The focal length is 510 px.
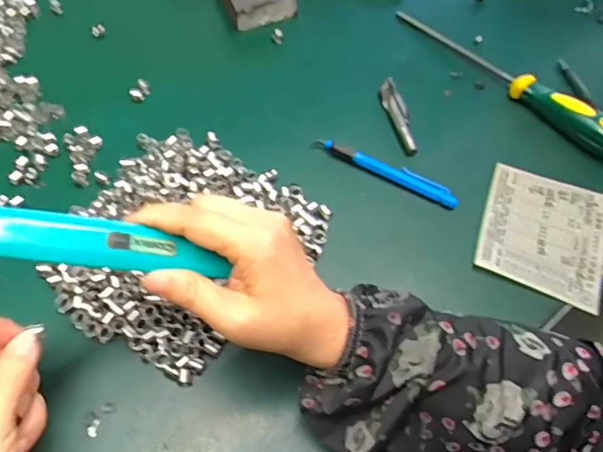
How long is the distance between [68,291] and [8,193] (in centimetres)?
11.1

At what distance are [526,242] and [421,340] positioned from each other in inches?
6.90

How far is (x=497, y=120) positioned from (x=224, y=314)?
36.1cm

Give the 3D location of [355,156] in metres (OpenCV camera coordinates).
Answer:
(0.045, -0.060, 0.439)

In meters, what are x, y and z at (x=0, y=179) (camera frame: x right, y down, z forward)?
(-0.248, -0.038, 0.396)

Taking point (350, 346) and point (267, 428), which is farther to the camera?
point (267, 428)

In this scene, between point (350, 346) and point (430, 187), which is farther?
point (430, 187)

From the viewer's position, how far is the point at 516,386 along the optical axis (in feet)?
0.969

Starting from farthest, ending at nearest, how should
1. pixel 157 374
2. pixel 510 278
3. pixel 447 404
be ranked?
pixel 510 278 > pixel 157 374 > pixel 447 404

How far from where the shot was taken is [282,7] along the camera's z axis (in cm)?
52.3

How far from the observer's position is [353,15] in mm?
557

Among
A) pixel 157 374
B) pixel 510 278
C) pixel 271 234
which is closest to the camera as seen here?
pixel 271 234

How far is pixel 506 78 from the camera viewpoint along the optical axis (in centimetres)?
49.9

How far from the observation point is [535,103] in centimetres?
48.8

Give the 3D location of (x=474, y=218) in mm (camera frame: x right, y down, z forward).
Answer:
(137, -7, 423)

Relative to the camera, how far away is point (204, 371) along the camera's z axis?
1.107ft

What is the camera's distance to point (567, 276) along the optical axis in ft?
1.330

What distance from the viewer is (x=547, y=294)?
39.5 cm

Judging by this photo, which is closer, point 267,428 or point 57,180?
point 267,428

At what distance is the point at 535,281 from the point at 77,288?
13.18 inches

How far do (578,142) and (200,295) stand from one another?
38.3 centimetres

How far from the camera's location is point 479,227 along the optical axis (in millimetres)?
419

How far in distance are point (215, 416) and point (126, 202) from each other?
0.169m
